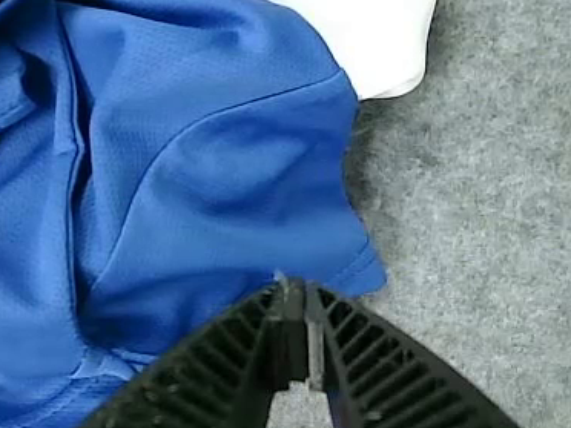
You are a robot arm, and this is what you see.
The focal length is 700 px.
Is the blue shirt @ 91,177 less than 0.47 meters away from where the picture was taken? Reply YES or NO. YES
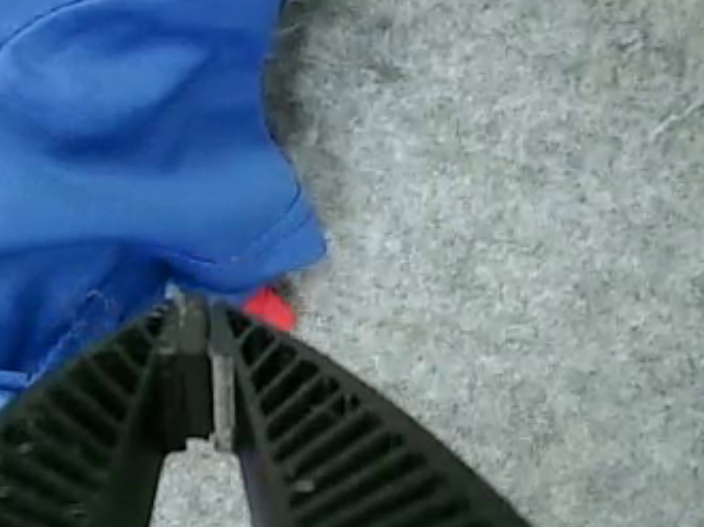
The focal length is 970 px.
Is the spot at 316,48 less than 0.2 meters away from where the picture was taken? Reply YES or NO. NO
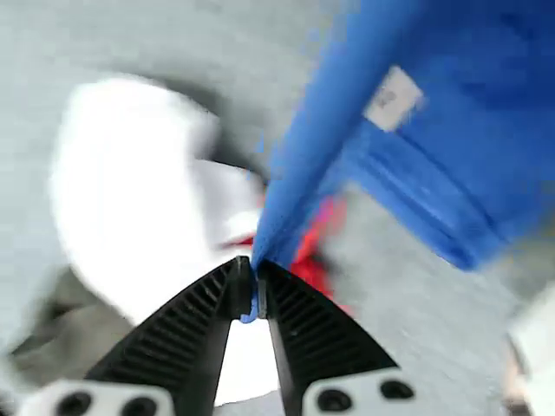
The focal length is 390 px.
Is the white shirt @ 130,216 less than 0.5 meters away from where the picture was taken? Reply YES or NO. YES
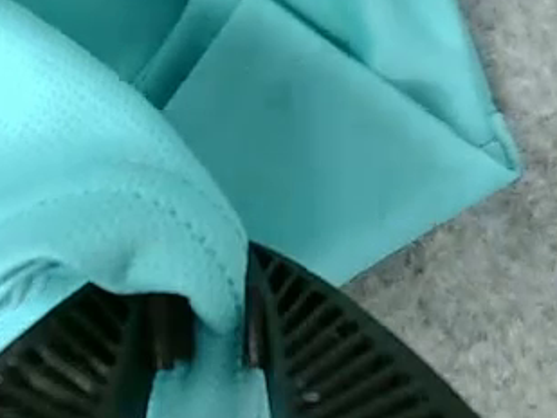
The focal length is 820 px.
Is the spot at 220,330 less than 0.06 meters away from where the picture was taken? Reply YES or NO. NO
